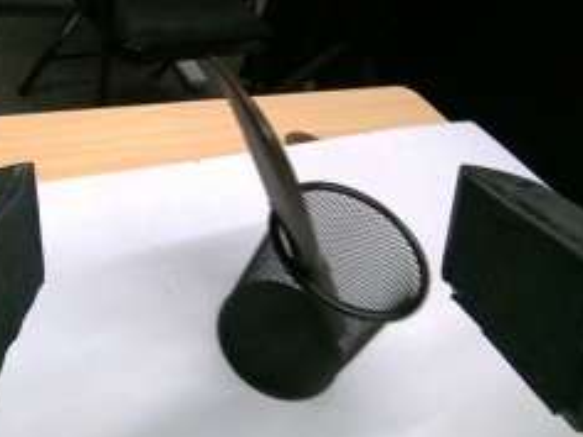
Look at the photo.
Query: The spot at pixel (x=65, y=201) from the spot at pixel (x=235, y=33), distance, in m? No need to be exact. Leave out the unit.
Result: 0.86
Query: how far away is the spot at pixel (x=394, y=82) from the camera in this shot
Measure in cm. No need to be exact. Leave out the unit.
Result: 154
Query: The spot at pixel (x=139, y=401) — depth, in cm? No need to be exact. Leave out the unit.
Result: 29
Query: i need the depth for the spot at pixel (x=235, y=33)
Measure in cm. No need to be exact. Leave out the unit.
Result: 112
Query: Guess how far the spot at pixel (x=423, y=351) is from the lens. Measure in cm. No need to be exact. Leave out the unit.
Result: 40
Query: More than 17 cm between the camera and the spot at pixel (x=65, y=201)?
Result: yes
